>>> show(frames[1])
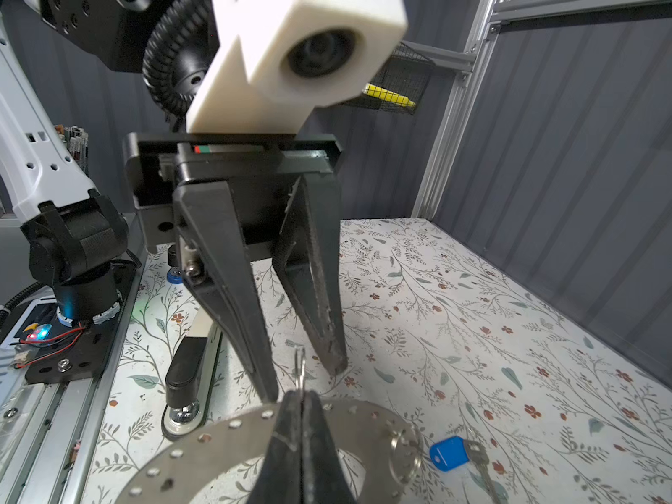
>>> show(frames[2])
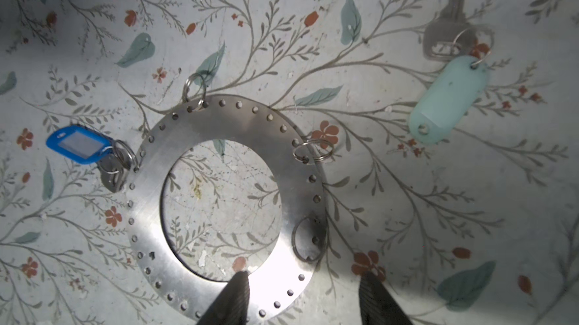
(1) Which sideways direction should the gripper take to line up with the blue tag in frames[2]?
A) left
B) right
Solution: A
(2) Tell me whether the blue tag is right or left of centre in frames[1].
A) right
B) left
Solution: A
